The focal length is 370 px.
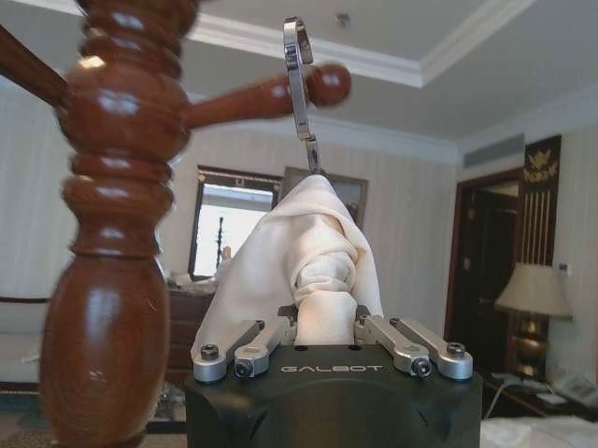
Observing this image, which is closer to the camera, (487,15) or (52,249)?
(487,15)

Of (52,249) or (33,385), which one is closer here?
(33,385)

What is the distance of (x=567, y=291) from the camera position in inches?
92.85

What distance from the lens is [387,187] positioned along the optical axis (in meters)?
3.510

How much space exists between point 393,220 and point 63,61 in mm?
2970

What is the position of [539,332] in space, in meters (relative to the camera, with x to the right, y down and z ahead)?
(1.493, 0.653, 2.293)

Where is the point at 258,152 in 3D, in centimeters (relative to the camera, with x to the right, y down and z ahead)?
(-38.2, -67.5, 325.0)

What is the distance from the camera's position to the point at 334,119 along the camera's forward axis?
10.979 feet

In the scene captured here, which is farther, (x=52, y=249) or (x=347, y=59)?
(x=52, y=249)

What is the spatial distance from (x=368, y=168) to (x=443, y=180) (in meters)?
0.793

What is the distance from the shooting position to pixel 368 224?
136.07 inches

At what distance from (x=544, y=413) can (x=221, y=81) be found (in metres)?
2.853

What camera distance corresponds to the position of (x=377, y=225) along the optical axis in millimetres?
3474

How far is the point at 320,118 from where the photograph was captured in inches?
132.02

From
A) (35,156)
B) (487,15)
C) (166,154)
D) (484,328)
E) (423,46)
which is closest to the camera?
(166,154)

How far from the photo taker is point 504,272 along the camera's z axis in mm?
3385

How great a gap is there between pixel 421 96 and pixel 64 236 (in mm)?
2963

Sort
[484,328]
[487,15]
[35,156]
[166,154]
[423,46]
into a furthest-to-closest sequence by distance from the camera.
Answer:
[484,328], [35,156], [423,46], [487,15], [166,154]

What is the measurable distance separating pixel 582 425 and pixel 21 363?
294.7 centimetres

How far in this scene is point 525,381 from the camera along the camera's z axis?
7.187ft

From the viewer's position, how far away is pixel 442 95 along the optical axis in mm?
2658

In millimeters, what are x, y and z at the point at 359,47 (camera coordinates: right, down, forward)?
(372, -1176, 2365)

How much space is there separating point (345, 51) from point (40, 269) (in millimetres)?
2786
